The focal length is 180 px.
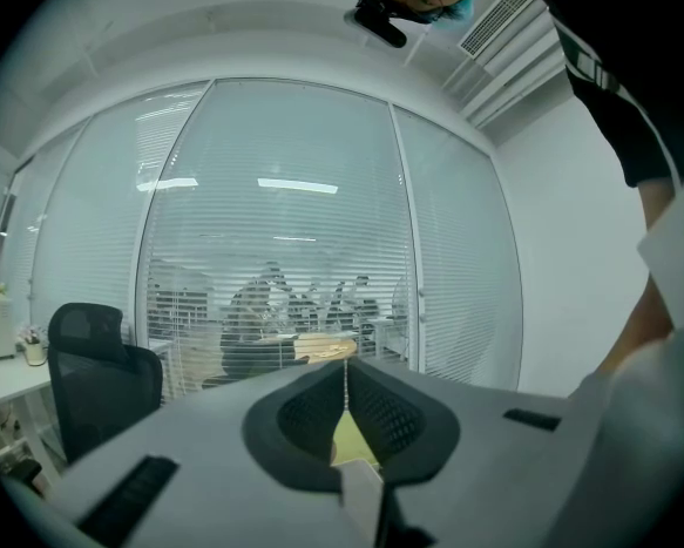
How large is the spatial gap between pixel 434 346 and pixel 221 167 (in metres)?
1.14

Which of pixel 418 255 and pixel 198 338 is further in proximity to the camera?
pixel 418 255

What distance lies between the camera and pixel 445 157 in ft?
2.93

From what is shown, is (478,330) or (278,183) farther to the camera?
(478,330)

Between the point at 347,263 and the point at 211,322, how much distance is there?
1.669 feet

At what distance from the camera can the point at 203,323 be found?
1.601 feet

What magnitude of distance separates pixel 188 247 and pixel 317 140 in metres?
0.67

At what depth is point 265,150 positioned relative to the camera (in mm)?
603

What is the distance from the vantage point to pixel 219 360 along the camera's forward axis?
0.49m

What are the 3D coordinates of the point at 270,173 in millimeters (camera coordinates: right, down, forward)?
(-274, -385, 598)

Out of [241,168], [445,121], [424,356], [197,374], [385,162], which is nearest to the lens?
[197,374]

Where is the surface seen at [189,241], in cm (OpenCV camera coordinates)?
(-52.2, -11.2, 49.4)

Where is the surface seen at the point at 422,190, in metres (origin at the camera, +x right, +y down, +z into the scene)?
(0.398, -0.412, 0.782)

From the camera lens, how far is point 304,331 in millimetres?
576

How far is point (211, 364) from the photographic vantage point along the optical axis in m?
0.48

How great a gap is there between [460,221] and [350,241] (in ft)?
2.17

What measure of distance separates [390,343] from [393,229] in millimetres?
457

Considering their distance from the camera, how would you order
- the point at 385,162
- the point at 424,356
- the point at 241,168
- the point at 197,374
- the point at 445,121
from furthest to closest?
1. the point at 445,121
2. the point at 385,162
3. the point at 424,356
4. the point at 241,168
5. the point at 197,374

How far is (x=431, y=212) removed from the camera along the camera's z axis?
77.5 cm

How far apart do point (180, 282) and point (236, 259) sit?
216 mm

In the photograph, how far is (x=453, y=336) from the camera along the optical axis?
725 millimetres

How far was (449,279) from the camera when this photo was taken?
0.76 m

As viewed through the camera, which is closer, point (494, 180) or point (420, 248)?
point (420, 248)
